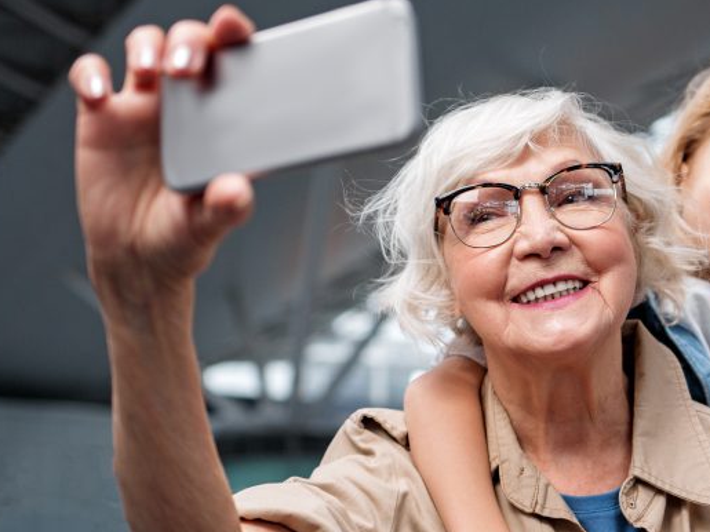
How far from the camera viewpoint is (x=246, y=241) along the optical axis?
933 inches

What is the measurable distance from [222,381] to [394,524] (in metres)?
37.1

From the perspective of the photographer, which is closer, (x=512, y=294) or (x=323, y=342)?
(x=512, y=294)

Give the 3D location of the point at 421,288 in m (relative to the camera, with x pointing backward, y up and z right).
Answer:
(-2.02, -0.04, 0.12)

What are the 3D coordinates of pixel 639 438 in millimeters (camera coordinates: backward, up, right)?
(-1838, -278, 456)

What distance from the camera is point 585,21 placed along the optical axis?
1656 centimetres

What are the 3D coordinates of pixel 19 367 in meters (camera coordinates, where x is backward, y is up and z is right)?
(-36.20, -3.09, -10.13)

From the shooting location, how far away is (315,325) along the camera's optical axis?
111 ft

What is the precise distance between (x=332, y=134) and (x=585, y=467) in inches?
44.5

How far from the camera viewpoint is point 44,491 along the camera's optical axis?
38.8 meters

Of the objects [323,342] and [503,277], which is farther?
[323,342]

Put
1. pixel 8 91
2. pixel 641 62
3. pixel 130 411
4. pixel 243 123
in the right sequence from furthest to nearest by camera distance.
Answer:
pixel 8 91
pixel 641 62
pixel 130 411
pixel 243 123

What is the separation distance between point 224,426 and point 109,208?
1240 inches

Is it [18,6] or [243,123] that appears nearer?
[243,123]

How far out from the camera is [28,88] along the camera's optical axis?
2071cm

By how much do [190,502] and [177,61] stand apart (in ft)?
1.66

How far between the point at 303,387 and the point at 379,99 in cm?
3003

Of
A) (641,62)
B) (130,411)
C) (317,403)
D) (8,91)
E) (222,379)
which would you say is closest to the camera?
(130,411)

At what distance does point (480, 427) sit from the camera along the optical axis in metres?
1.89

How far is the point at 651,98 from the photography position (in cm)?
2010

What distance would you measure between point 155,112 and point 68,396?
1566 inches

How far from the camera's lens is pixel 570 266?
172cm

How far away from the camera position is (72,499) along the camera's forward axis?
39.3 meters
